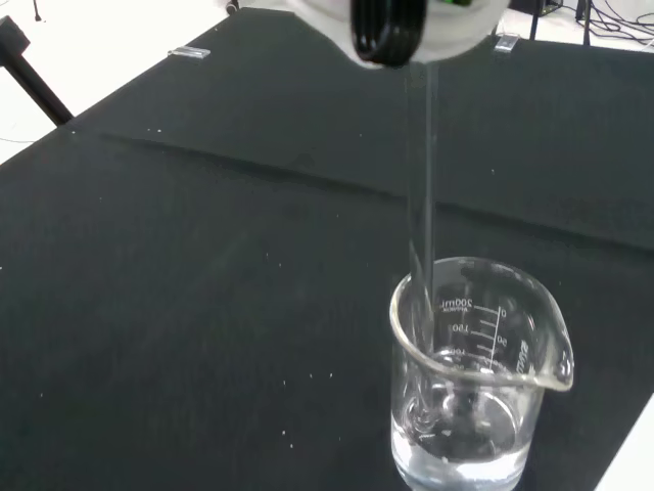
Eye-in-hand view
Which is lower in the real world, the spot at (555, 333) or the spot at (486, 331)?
spot at (486, 331)
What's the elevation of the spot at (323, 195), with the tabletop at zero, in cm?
0.0
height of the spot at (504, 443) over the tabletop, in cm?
4.0
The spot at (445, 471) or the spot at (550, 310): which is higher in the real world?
spot at (550, 310)
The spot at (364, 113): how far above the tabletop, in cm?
0.0
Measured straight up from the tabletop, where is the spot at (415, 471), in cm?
1.9
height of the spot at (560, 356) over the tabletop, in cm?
8.8
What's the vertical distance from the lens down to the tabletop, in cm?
27.9
